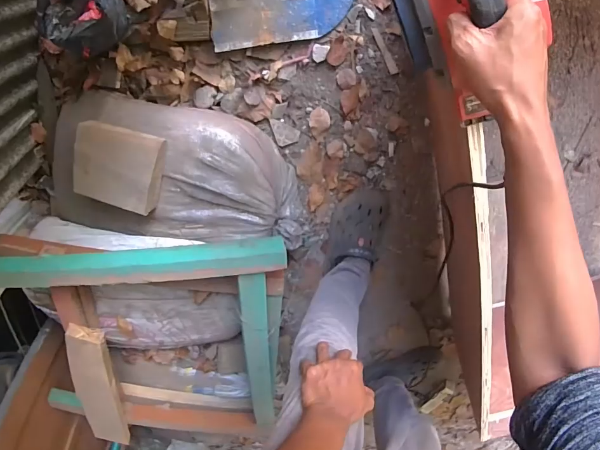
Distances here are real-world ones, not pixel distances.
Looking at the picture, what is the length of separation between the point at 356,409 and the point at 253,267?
315 millimetres

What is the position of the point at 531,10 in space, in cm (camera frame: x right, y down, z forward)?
(17.1, -16.2, 22.4)

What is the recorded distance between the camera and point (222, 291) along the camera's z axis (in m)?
0.83

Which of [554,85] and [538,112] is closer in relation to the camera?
[538,112]

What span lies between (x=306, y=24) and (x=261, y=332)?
65.9 cm

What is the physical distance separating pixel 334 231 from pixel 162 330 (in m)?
0.51

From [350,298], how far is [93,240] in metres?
0.58

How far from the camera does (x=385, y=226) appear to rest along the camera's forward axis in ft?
3.24

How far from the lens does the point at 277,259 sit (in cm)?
71.1

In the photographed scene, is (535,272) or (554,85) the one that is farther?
(554,85)

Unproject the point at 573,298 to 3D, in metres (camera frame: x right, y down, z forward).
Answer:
(0.213, 0.066, 0.252)

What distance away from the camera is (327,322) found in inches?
27.47

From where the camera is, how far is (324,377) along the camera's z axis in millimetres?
525

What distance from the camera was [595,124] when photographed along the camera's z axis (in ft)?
2.49

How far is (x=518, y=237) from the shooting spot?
0.28 metres

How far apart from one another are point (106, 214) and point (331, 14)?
0.66m

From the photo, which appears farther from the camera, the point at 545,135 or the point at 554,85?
the point at 554,85

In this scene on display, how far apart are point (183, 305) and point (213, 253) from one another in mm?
244

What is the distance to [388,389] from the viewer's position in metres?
1.07

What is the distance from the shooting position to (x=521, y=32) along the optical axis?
229 mm

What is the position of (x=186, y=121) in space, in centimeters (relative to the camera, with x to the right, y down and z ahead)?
(-23.3, -20.0, 74.3)
